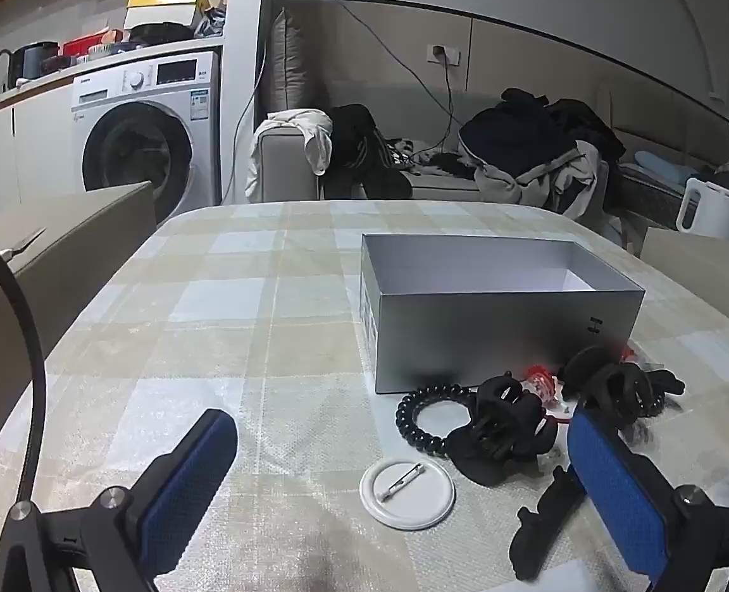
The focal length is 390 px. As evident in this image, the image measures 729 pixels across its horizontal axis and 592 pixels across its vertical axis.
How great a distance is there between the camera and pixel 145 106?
1.082 meters

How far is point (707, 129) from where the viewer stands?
1.948 m

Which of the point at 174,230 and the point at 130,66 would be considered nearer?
the point at 174,230

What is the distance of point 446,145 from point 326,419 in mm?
1575

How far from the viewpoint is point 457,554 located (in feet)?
0.427

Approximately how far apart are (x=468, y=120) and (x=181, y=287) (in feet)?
5.353

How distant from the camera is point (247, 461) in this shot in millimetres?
174

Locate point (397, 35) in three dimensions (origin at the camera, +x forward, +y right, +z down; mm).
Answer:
(1626, 131, -1304)

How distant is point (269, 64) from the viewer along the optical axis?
4.108 feet

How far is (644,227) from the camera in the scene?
5.426 ft

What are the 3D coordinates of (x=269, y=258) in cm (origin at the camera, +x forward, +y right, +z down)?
(40.6, -10.2, -4.0)

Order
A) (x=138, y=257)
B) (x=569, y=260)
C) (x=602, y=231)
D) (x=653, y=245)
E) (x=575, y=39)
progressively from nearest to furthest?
(x=569, y=260) → (x=138, y=257) → (x=653, y=245) → (x=602, y=231) → (x=575, y=39)

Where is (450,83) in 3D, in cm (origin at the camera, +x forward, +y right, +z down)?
(177.0, 42.1, -110.8)

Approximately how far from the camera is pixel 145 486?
66 mm

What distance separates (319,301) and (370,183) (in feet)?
3.187

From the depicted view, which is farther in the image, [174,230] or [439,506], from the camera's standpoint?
[174,230]

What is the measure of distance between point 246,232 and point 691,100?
323.2 centimetres

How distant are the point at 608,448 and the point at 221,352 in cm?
23.7

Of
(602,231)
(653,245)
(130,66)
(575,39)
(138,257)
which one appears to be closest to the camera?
(138,257)

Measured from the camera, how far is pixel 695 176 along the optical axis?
1.609m

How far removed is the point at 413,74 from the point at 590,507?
6.570ft

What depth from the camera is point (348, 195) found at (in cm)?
119.1

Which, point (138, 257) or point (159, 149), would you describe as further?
point (159, 149)
